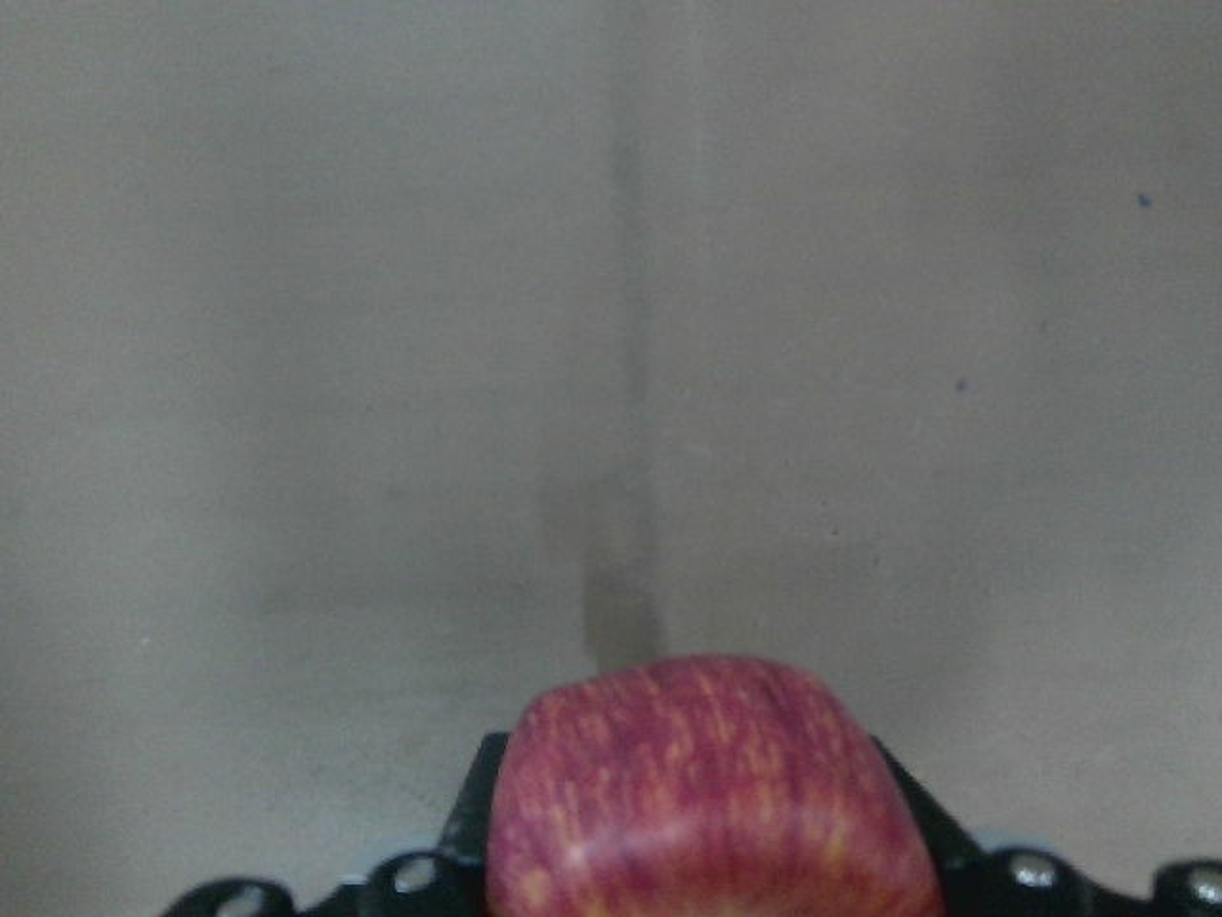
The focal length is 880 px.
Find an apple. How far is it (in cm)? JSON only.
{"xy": [690, 784], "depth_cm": 10.3}
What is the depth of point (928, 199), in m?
0.166
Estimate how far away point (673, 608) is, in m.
0.174
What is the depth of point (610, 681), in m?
0.126
